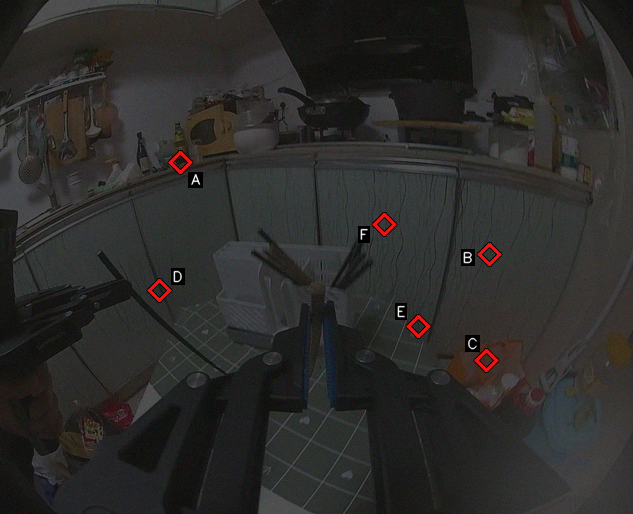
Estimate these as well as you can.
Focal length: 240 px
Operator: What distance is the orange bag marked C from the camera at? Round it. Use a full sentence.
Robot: Along the camera's viewing axis, the orange bag marked C is 51cm out.
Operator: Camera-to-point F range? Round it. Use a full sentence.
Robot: The range from the camera to point F is 72cm.
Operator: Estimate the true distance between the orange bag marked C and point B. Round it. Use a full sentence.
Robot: Between the orange bag marked C and point B, the distance is 30cm.
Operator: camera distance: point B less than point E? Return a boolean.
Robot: true
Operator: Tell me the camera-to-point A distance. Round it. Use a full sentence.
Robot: The range from the camera to point A is 121cm.
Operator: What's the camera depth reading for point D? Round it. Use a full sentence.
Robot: The distance between the lens and point D is 80cm.
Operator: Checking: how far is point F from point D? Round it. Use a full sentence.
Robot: Point F and point D sit about 85cm from each other.
